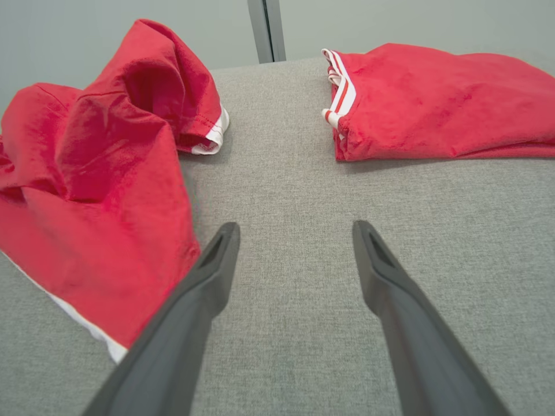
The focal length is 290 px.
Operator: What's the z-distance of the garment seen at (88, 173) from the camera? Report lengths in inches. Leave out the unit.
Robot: 8.7
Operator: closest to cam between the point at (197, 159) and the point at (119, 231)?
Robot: point at (119, 231)
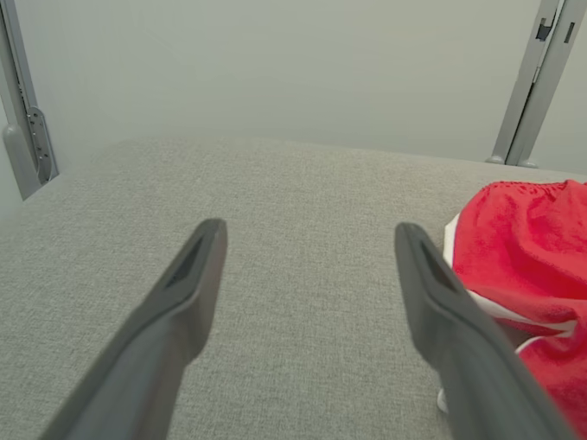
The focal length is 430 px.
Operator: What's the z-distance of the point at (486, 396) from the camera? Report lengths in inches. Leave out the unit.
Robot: 2.6
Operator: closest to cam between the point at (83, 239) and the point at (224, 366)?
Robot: point at (224, 366)
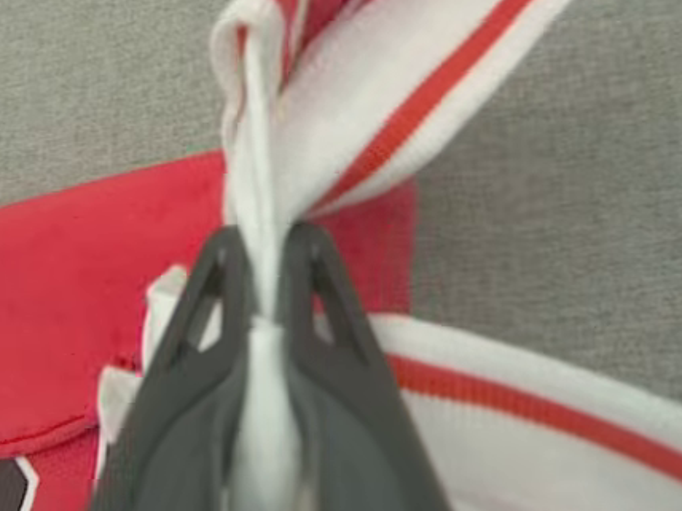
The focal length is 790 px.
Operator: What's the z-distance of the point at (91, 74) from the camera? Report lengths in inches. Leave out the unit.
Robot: 9.8
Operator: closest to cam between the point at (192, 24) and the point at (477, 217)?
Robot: point at (477, 217)
